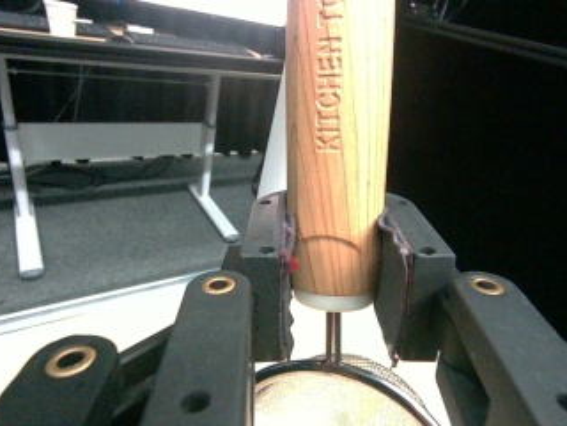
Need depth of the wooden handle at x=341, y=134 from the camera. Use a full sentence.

Seen from the camera, the wooden handle at x=341, y=134 lies at a depth of 87 millimeters.

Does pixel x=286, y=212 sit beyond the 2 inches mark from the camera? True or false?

True

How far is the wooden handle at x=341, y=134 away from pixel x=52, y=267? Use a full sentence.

The distance from the wooden handle at x=341, y=134 to pixel x=52, y=267 is 1503 millimeters.

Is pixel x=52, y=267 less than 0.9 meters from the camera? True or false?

False

